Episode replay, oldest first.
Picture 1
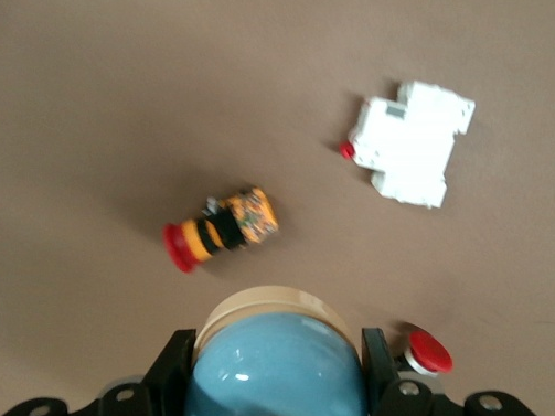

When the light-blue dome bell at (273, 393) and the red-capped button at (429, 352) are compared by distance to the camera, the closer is the light-blue dome bell.
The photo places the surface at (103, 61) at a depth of 301 millimetres.
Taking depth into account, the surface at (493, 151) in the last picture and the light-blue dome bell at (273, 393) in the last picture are 261 millimetres apart.
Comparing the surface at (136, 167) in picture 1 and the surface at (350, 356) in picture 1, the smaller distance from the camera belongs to the surface at (350, 356) in picture 1.
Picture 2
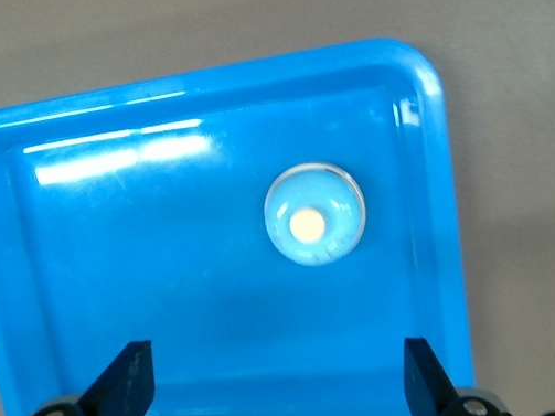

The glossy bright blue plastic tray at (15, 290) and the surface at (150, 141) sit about 153 millimetres from each other.
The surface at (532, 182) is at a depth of 251 millimetres.
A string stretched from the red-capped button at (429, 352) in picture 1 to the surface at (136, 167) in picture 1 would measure 260 millimetres.
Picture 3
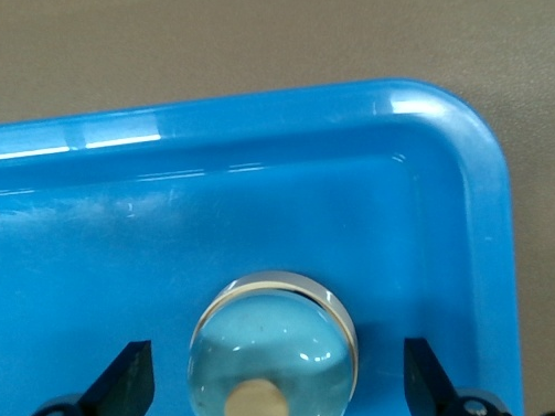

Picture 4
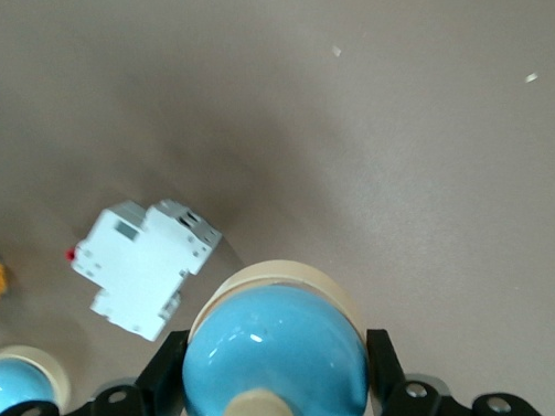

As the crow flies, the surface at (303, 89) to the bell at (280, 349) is 192 millimetres.
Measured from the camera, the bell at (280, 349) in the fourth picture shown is 120 millimetres away.
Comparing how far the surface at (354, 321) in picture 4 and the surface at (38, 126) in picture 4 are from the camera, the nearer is the surface at (354, 321) in picture 4.
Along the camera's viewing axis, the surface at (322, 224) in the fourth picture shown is 288 millimetres out.
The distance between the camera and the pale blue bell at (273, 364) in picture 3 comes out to 138 millimetres.
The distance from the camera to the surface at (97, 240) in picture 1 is 338 millimetres.
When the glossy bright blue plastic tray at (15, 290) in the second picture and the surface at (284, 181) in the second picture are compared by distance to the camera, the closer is the surface at (284, 181) in the second picture.
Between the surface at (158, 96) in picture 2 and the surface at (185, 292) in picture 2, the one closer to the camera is the surface at (158, 96) in picture 2.
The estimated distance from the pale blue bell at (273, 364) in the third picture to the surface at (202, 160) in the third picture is 74 millimetres.
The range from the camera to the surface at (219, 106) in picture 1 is 306 millimetres.
